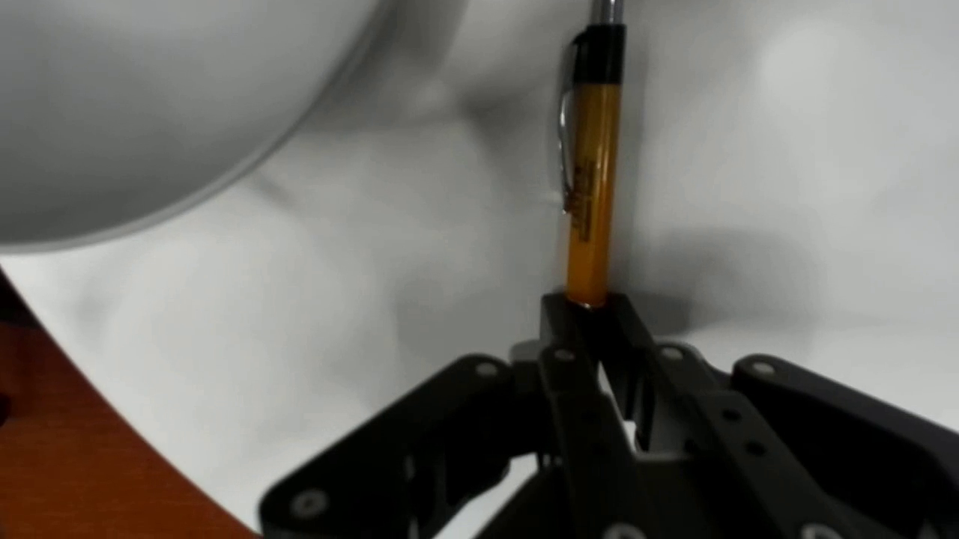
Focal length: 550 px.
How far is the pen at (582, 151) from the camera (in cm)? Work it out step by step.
Real size: about 1.6 cm
Opposite edges: (560, 150), (617, 154)
Apparent size = sqrt((617 - 560)^2 + (154 - 150)^2) = 57 px
Distance = focal length * real size / apparent size = 550 * 1.6 / 57 = 15.4 cm
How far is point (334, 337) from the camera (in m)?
0.181
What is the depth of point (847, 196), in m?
0.162
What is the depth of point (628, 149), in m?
0.158
